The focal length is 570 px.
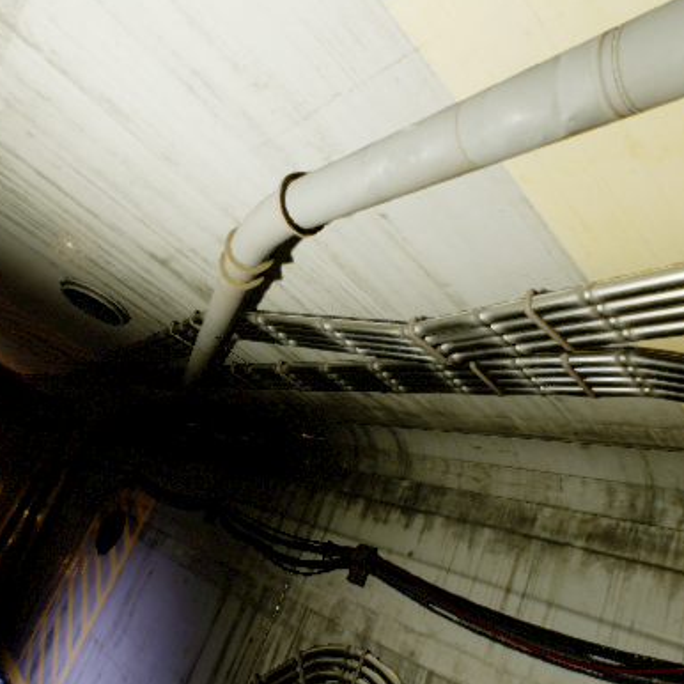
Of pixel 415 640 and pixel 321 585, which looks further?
pixel 321 585

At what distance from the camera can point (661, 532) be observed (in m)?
4.29

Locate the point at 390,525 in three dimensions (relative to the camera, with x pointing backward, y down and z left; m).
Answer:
(-5.79, 1.87, -0.46)

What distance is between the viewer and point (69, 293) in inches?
238

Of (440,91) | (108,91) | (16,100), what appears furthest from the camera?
(16,100)

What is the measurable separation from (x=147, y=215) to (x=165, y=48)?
1.58m

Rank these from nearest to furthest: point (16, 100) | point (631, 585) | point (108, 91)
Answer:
point (108, 91) < point (16, 100) < point (631, 585)

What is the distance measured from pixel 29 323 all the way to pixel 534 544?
305 inches

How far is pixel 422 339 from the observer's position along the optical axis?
148 inches

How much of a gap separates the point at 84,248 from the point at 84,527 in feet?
25.2

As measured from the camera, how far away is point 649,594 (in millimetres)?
4107

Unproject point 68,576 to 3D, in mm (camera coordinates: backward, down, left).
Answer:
(-9740, 4416, 5144)

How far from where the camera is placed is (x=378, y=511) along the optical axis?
5992 millimetres

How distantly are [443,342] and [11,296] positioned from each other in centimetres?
653

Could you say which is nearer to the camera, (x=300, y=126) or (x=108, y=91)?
(x=300, y=126)

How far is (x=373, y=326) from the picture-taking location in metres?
3.93

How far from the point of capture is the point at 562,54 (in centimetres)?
189

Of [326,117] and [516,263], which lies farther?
[516,263]

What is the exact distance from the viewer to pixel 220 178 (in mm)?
3263

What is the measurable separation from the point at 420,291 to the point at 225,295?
1.35m

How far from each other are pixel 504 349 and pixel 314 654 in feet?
12.2

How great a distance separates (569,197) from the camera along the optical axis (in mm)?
2542

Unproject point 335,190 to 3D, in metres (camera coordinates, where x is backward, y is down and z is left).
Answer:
(-2.59, -0.66, 0.05)
